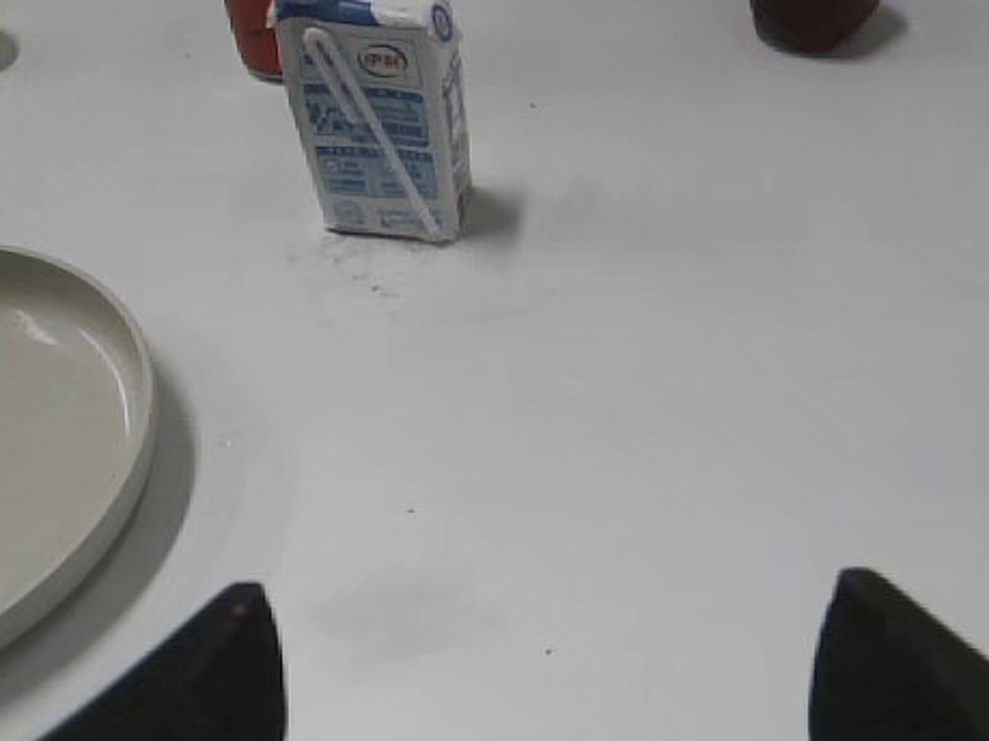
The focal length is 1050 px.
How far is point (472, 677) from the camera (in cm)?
35.6
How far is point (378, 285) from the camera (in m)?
0.48
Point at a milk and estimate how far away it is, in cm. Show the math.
Position in the image: (375, 110)
Edge pixels: (292, 114), (464, 100)
Size in the image = sqrt((464 - 292)^2 + (114 - 100)^2) = 173 px
Actual size ≈ 6.9 cm
Depth = focal length * actual size / size in the image = 1050 * 6.9 / 173 = 41.9 cm
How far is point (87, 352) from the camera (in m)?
0.42
